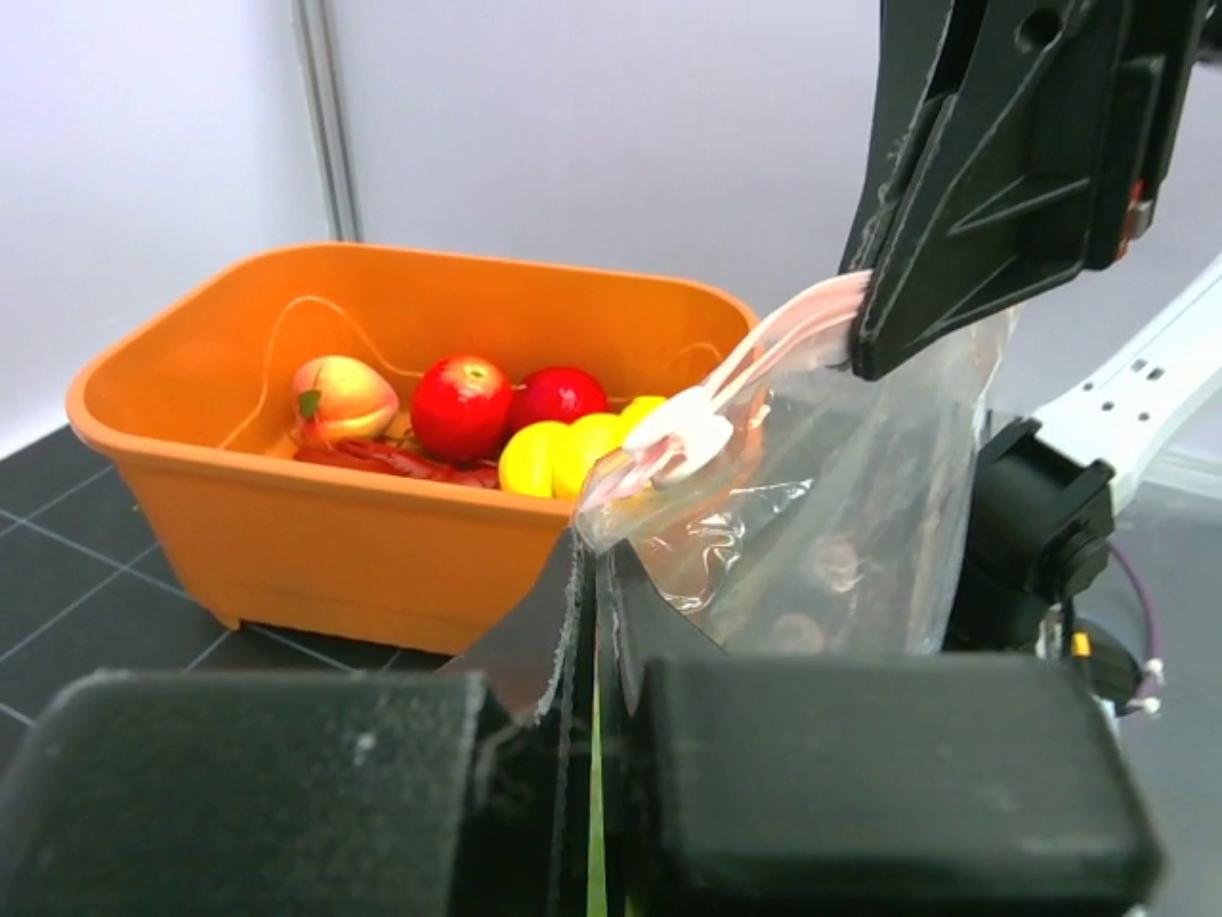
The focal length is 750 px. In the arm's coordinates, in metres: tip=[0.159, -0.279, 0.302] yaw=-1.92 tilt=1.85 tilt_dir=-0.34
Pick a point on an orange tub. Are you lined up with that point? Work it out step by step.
Orange tub: at (358, 554)
Spot straight below the gripper: (595, 554)
Offset right in the image ≈ -0.124 m
Offset up in the image ≈ 0.188 m
Image right, in the arm's axes = (cos(yaw), sin(yaw)) = (cos(-1.92), sin(-1.92)) = (-0.342, -0.940)
Image up, in the arm's axes = (-sin(yaw), cos(yaw)) = (0.940, -0.342)
Move = offset right × image right + offset up × image up = -0.124 × (-0.342, -0.940) + 0.188 × (0.940, -0.342) = (0.219, 0.052) m
New position = tip + move = (0.159, -0.279) + (0.219, 0.052) = (0.378, -0.227) m
Length of the move = √(0.219² + 0.052²) = 0.225 m
Lined up (within 0.02 m)? 0.225 ≥ 0.02, so no
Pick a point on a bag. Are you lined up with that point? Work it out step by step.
Bag: at (787, 497)
Spot straight below the gripper: (595, 554)
Offset right in the image ≈ 0.047 m
Offset up in the image ≈ 0.033 m
Image right, in the arm's axes = (cos(yaw), sin(yaw)) = (cos(-1.92), sin(-1.92)) = (-0.342, -0.940)
Image up, in the arm's axes = (-sin(yaw), cos(yaw)) = (0.940, -0.342)
Move = offset right × image right + offset up × image up = 0.047 × (-0.342, -0.940) + 0.033 × (0.940, -0.342) = (0.015, -0.055) m
New position = tip + move = (0.159, -0.279) + (0.015, -0.055) = (0.174, -0.334) m
Length of the move = √(0.015² + (-0.055)²) = 0.057 m
Lined up (within 0.02 m)? 0.057 ≥ 0.02, so no
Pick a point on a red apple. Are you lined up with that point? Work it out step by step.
Red apple: at (464, 396)
Spot straight below the gripper: (595, 554)
Offset right in the image ≈ -0.097 m
Offset up in the image ≈ 0.375 m
Image right, in the arm's axes = (cos(yaw), sin(yaw)) = (cos(-1.92), sin(-1.92)) = (-0.342, -0.940)
Image up, in the arm's axes = (-sin(yaw), cos(yaw)) = (0.940, -0.342)
Move = offset right × image right + offset up × image up = -0.097 × (-0.342, -0.940) + 0.375 × (0.940, -0.342) = (0.386, -0.037) m
New position = tip + move = (0.159, -0.279) + (0.386, -0.037) = (0.545, -0.316) m
Length of the move = √(0.386² + (-0.037)²) = 0.388 m
Lined up (within 0.02 m)? 0.388 ≥ 0.02, so no
